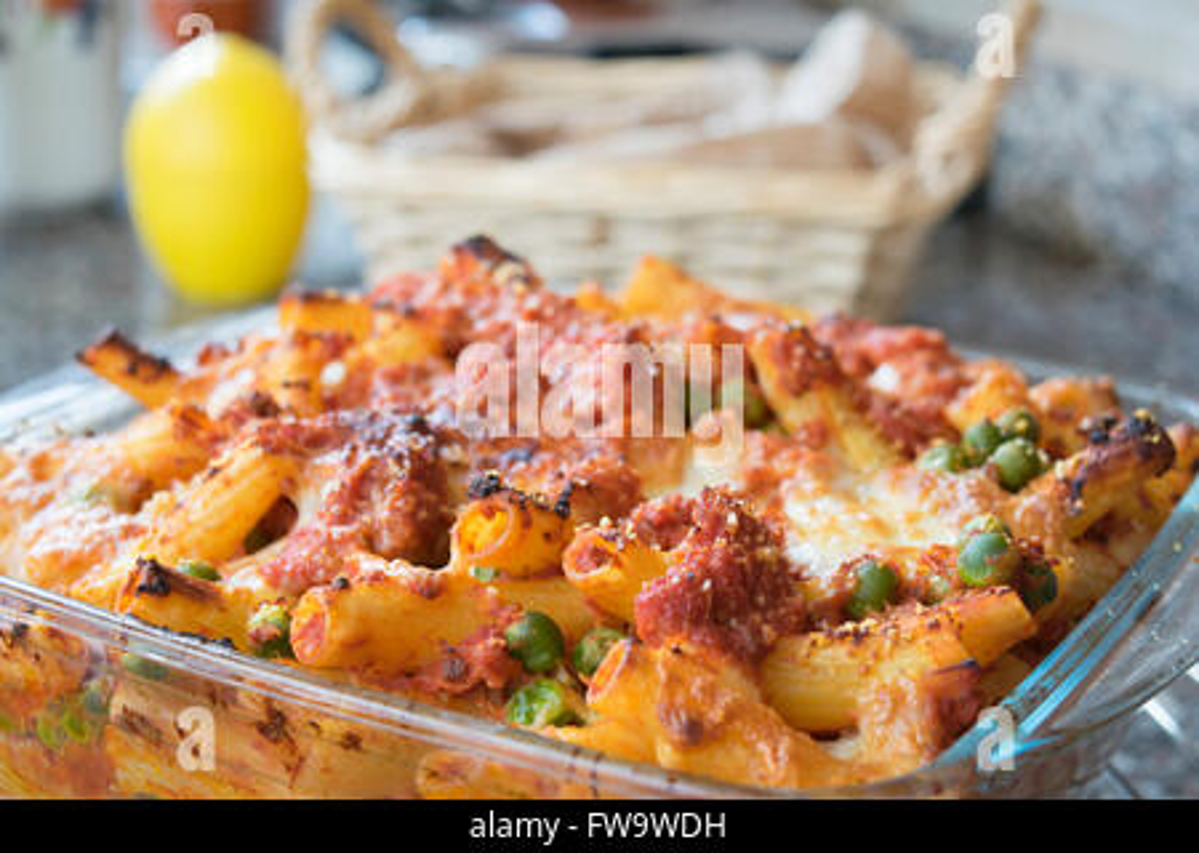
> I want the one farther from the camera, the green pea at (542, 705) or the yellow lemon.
the yellow lemon
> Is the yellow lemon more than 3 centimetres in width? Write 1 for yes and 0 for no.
1
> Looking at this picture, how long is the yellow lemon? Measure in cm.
approximately 7.7 centimetres
